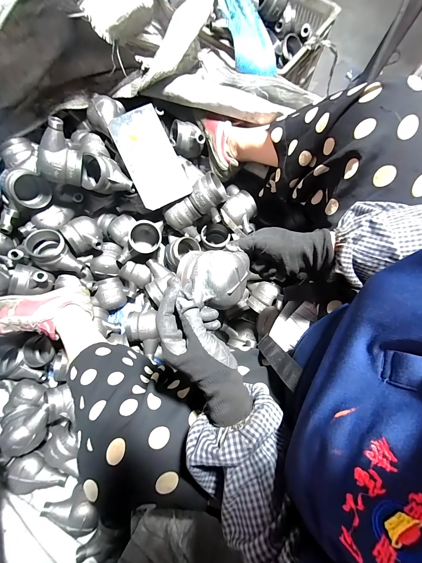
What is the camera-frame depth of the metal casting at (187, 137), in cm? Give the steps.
Opposite edges: (188, 121), (188, 159)
Actual span across the line of sight ≈ 10.1 cm
Span in pixels = 159 − 121 = 38 px
Focal length ≈ 230 px
Distance from the camera = focal length × actual span ÷ span in pixels = 230 × 10.1 ÷ 38 = 61.1 cm
